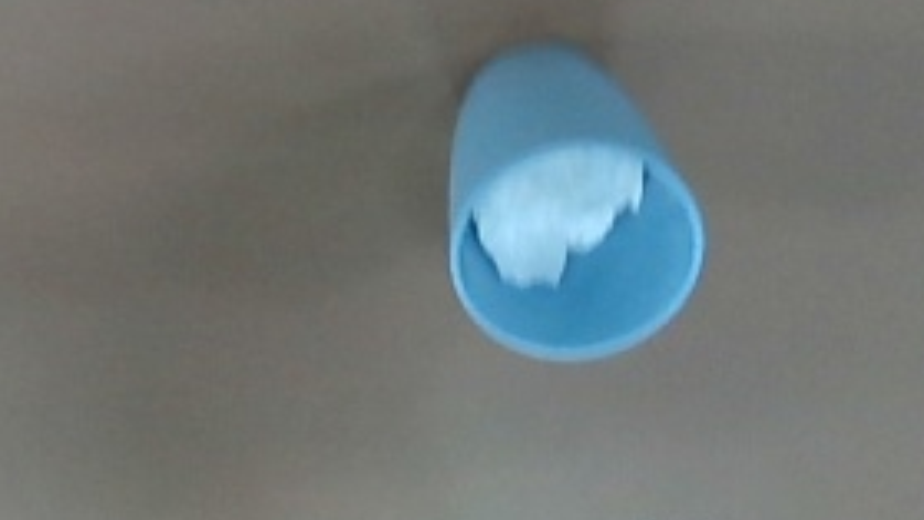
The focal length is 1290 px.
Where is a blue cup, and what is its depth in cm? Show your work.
Pixel: (541, 101)
Opposite edges: (577, 51), (577, 359)
Size in the image = 359 - 51 = 308 px
True size ≈ 11.0 cm
Distance from the camera = focal length × true size / size in the image = 1290 × 11.0 / 308 = 46.1 cm
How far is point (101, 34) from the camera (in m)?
0.479
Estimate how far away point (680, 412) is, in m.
0.560
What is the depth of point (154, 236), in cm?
51.8
